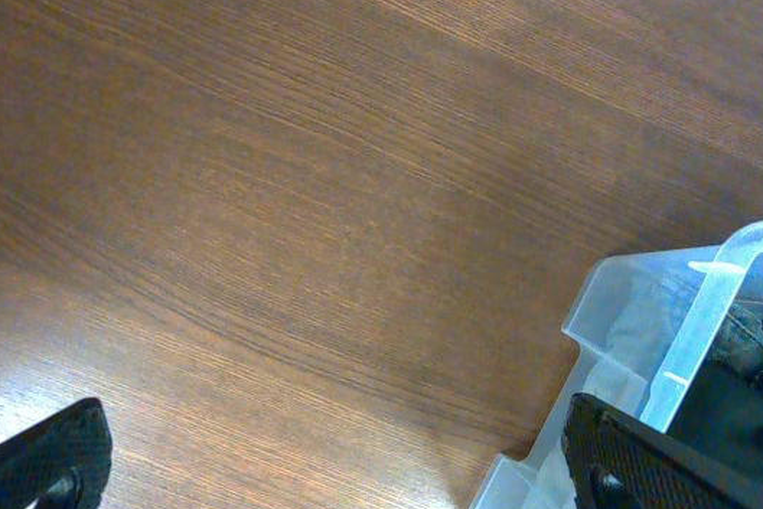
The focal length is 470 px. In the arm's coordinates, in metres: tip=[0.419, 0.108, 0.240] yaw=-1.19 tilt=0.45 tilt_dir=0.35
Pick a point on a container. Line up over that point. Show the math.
Container: pixel (654, 299)
Spot straight below the gripper: (332, 299)
Gap right in the image ≈ 0.197 m
Gap up in the image ≈ 0.008 m
Image right, in the arm's axes = (cos(yaw), sin(yaw)) = (cos(-1.19), sin(-1.19)) = (0.372, -0.928)
Image up, in the arm's axes = (-sin(yaw), cos(yaw)) = (0.928, 0.372)
Move = gap right × image right + gap up × image up = 0.197 × (0.372, -0.928) + 0.008 × (0.928, 0.372) = (0.081, -0.180) m
Goal = tip + move = (0.419, 0.108) + (0.081, -0.180) = (0.500, -0.072) m
Length of the move = √(0.081² + (-0.180)²) = 0.197 m
Lined up already (within 0.02 m)? 0.197 ≥ 0.02, so no
